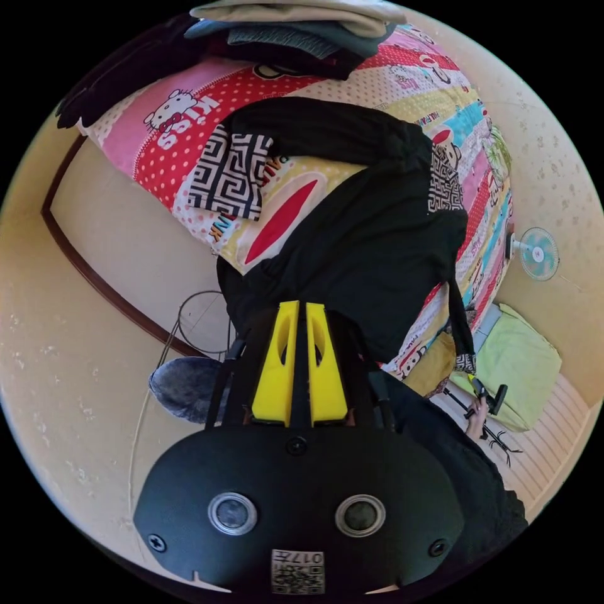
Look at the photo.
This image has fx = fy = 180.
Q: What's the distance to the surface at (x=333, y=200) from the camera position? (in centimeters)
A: It's 25.1cm away.
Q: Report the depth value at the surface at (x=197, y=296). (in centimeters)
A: It's 80.9cm away.
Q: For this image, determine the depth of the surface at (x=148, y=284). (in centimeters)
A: Roughly 68.9cm from the viewpoint.
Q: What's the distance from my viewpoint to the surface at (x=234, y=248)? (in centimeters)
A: Around 24.6cm.
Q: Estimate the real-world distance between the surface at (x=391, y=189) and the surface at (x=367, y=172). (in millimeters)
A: approx 71mm
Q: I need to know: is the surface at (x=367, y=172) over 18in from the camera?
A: no
